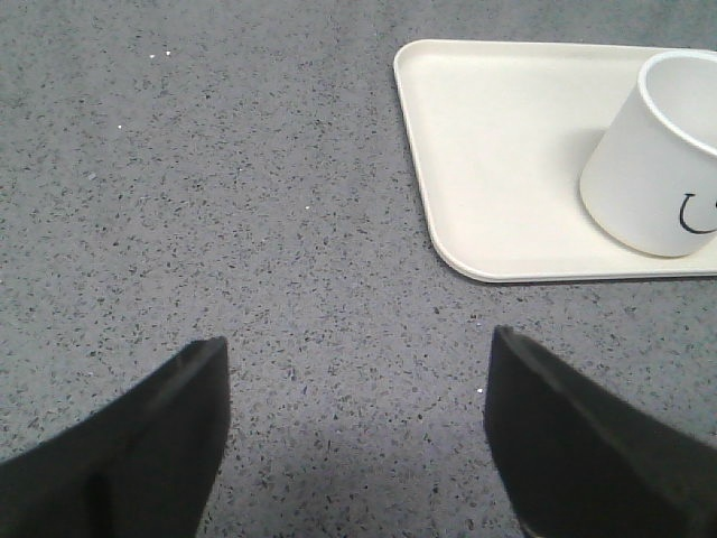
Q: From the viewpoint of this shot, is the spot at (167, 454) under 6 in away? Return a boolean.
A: true
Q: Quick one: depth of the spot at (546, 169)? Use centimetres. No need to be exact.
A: about 38 cm
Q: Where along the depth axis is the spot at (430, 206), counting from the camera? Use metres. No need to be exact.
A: about 0.34 m
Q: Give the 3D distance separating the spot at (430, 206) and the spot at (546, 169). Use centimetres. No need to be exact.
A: about 9 cm
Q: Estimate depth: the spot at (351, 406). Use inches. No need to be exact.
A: about 10 in
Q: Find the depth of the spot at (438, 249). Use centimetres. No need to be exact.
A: about 31 cm
